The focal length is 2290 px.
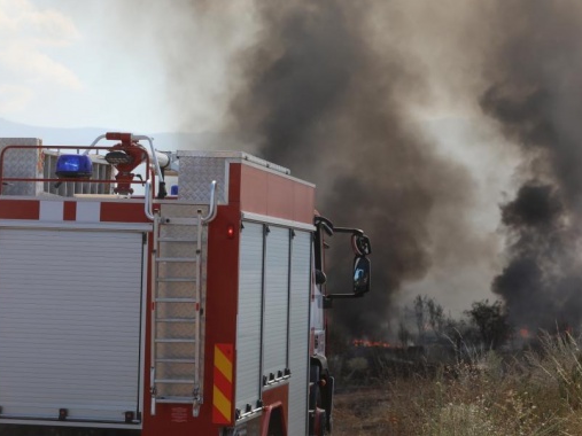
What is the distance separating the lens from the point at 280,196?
18.2 meters

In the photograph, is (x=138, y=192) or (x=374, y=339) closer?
(x=138, y=192)

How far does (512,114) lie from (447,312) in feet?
21.5

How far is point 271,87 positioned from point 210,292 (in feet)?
177

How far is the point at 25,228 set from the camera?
51.5 ft

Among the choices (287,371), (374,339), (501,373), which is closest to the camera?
(287,371)

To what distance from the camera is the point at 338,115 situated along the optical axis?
70.9 m

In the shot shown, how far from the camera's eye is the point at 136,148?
59.5 ft

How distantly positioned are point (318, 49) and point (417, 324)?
14.7 meters

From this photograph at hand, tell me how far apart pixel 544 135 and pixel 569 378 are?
46.9 m

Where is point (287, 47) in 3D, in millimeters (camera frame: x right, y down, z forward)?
(-106, -5230, 70312)

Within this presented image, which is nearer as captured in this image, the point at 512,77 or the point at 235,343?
the point at 235,343

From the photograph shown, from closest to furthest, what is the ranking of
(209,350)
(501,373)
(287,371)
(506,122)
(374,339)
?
(209,350) → (287,371) → (501,373) → (374,339) → (506,122)

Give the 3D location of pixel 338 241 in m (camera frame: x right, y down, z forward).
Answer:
(1.38, 0.69, 67.19)

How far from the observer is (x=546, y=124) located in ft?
227

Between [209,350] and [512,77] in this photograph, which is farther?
[512,77]

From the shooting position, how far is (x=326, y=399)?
77.4 ft

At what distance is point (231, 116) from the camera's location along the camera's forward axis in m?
69.1

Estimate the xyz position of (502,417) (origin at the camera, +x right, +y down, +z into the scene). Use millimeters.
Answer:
(1931, 1821, 20954)

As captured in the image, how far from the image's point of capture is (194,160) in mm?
15648

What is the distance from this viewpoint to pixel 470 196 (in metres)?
74.9

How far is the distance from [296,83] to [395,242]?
19.0 feet

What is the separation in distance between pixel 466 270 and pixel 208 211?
61.6m
